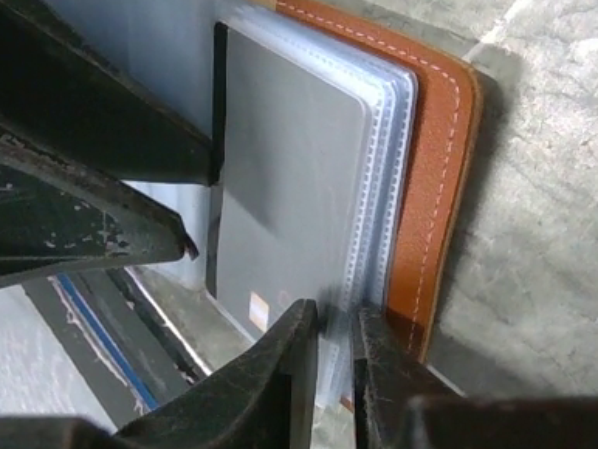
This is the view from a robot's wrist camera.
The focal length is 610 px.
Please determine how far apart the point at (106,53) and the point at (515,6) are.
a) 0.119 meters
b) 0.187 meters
a
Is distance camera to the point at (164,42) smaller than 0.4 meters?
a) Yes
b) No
a
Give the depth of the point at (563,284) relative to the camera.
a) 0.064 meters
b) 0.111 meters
b
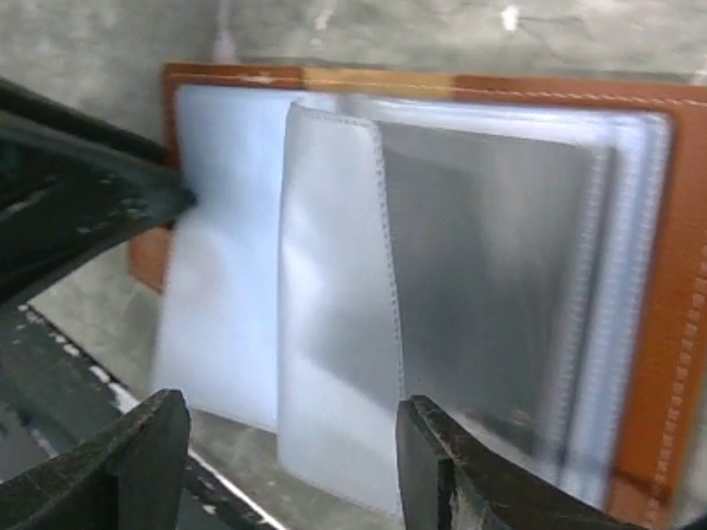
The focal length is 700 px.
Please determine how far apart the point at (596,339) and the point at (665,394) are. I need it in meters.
0.017 meters.
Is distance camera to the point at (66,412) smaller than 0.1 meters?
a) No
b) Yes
a
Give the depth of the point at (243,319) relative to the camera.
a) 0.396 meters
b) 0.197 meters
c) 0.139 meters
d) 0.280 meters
b
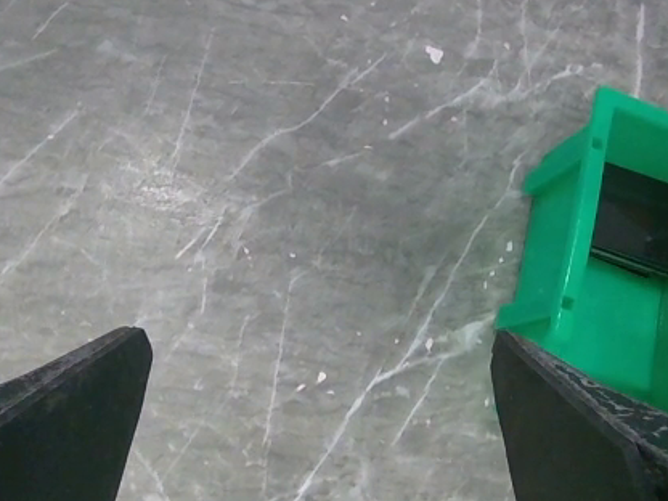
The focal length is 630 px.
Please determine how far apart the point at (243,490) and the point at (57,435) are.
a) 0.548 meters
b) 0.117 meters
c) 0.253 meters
c
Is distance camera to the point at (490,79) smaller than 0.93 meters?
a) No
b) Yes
b
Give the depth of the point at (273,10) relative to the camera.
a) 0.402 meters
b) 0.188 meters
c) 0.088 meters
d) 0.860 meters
a
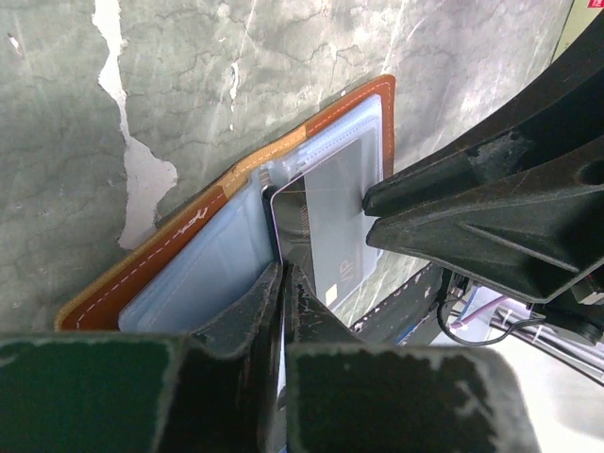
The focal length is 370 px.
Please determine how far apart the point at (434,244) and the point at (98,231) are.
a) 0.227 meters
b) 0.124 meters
b
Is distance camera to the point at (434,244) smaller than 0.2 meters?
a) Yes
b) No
a
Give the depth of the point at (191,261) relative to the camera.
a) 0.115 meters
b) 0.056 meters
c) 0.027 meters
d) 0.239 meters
a
